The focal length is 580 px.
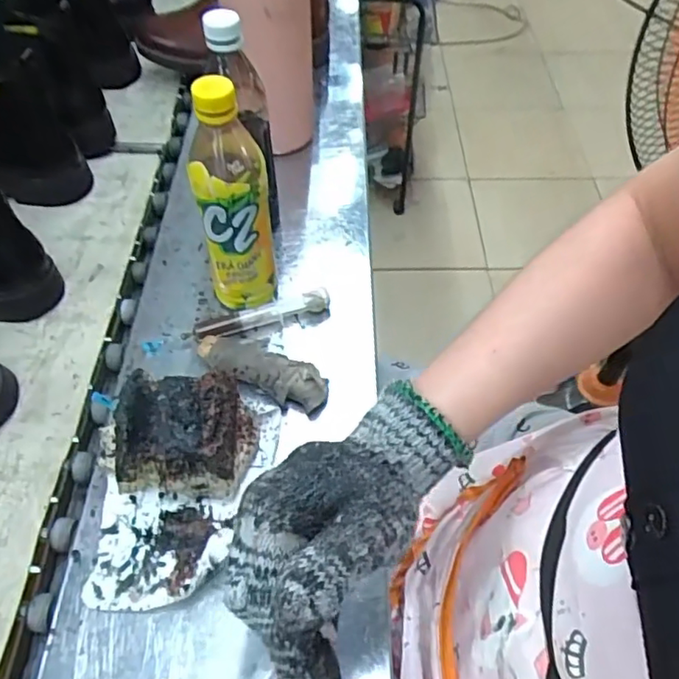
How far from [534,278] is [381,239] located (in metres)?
1.30

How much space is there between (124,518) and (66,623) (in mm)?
75

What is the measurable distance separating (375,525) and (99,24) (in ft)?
2.67

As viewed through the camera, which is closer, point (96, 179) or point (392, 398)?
point (392, 398)

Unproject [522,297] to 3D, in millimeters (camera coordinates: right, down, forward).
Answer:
(102, -24, 325)

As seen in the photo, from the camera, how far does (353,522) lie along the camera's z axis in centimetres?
25.6

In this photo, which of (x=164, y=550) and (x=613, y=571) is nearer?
(x=613, y=571)

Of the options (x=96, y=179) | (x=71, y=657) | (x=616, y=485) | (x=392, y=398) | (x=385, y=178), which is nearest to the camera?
(x=616, y=485)

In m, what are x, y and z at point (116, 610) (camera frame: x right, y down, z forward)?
(-0.152, 0.185, 0.397)

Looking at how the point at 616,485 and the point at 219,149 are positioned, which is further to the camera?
the point at 219,149

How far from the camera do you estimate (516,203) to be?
5.731ft

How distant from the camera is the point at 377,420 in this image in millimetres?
316

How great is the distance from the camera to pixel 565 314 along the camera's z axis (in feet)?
1.03

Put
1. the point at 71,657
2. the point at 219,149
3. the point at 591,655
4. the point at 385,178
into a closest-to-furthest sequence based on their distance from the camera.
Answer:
the point at 591,655, the point at 71,657, the point at 219,149, the point at 385,178

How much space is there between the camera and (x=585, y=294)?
12.31 inches

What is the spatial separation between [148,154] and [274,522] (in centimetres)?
63.8

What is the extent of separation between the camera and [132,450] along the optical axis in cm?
39.2

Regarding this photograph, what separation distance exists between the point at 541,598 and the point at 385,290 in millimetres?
1278

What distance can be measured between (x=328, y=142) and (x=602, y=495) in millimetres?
583

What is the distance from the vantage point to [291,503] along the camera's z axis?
26.6 centimetres

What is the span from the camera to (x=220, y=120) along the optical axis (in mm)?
417

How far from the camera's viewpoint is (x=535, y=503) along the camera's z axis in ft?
1.08

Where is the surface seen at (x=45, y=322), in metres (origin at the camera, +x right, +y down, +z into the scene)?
(-0.297, -0.017, 0.587)
